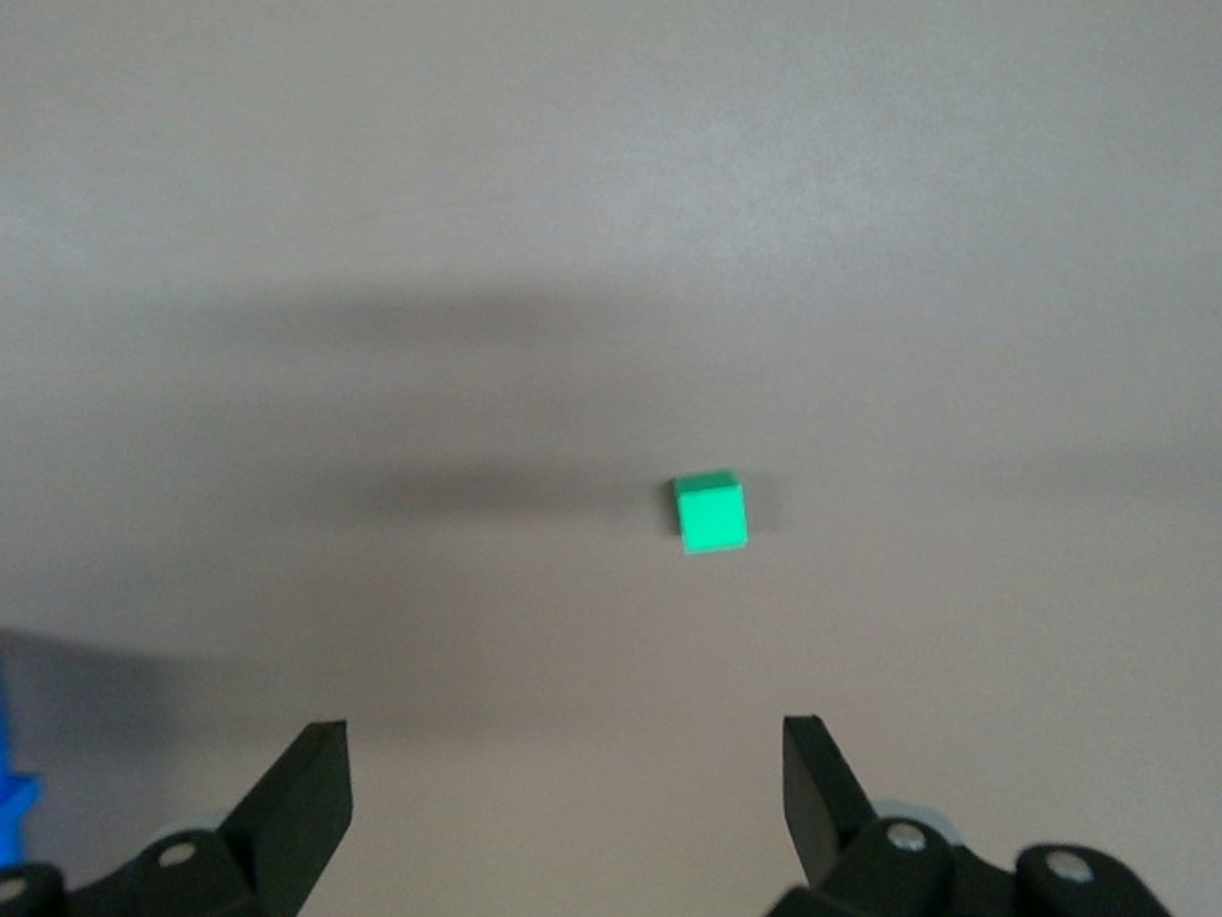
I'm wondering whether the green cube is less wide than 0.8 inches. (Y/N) N.
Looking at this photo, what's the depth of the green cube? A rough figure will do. In this image, the depth of the green cube is roughly 16 inches.
